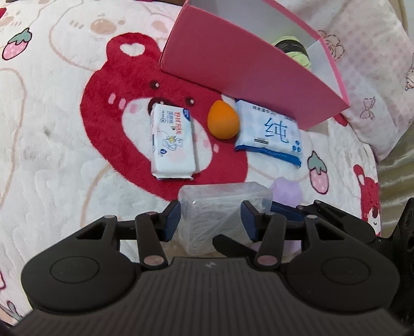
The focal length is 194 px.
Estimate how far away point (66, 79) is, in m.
0.18
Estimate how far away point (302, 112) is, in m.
0.28
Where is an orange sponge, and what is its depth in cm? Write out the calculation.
Pixel: (223, 120)
Edges: (208, 112), (238, 131)
Apparent size = √((238 − 208)² + (131 − 112)²) = 36 px
Physical size ≈ 4.4 cm
Depth = focal length × physical size / apparent size = 194 × 4.4 / 36 = 23.7 cm
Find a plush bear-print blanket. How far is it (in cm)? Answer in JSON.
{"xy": [52, 144], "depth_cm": 15.0}
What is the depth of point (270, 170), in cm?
26.9
